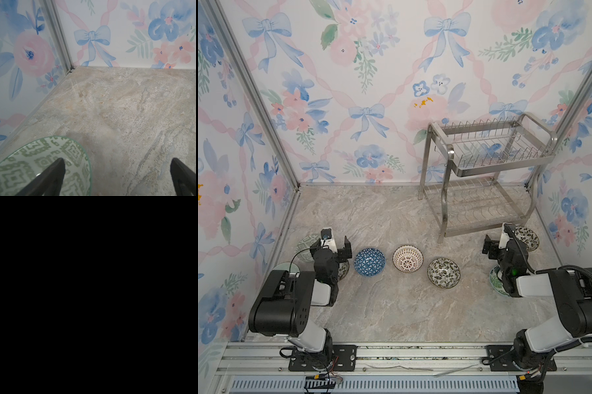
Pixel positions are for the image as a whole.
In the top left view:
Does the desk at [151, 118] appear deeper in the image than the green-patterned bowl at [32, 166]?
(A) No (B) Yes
B
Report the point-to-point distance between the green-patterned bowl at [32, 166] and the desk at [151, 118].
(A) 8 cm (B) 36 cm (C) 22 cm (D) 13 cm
C
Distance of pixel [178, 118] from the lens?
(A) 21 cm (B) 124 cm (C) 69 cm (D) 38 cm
A
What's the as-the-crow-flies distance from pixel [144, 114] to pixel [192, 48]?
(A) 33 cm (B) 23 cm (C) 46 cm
A
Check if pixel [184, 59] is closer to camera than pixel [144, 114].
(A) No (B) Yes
A
